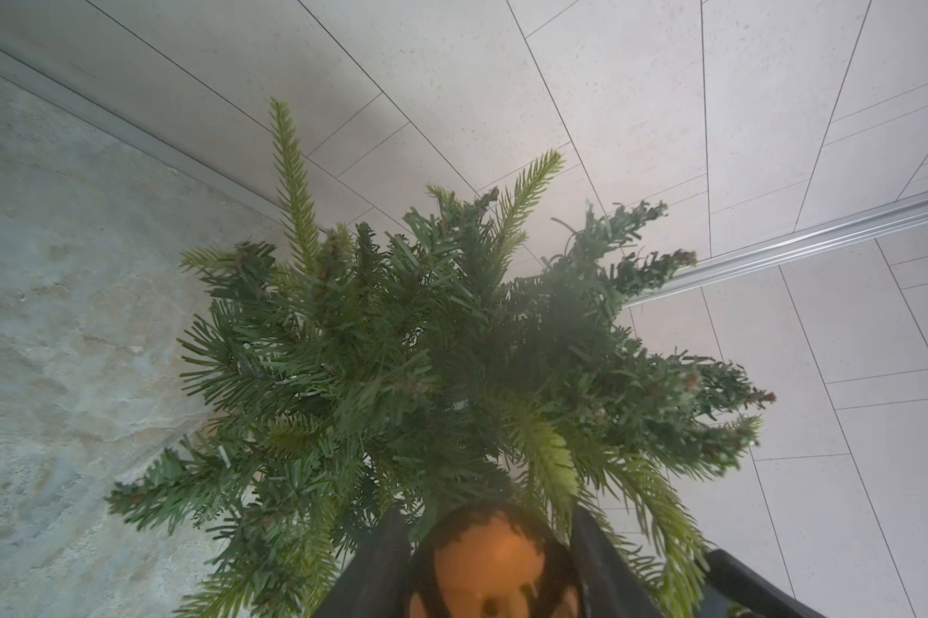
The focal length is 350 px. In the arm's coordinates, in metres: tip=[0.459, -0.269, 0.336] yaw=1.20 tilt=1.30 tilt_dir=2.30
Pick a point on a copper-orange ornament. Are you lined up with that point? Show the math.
Copper-orange ornament: pixel (488, 567)
Spot straight below the gripper: (267, 531)
Gap right in the image ≈ -0.026 m (as if seen from straight overhead; perspective puts the point's pixel right of the landing spot)
Gap up in the image ≈ -0.010 m
Image right, in the arm's axes = (cos(yaw), sin(yaw)) = (cos(1.20), sin(1.20)) = (0.362, 0.932)
Image up, in the arm's axes = (-sin(yaw), cos(yaw)) = (-0.932, 0.362)
Move = gap right × image right + gap up × image up = -0.026 × (0.362, 0.932) + (-0.010) × (-0.932, 0.362) = (0.000, -0.028) m
New position = tip + move = (0.459, -0.269) + (0.000, -0.028) = (0.459, -0.297) m
Distance to move = √(0.000² + (-0.028)²) = 0.028 m
Lined up (within 0.02 m)? 0.028 ≥ 0.02, so no
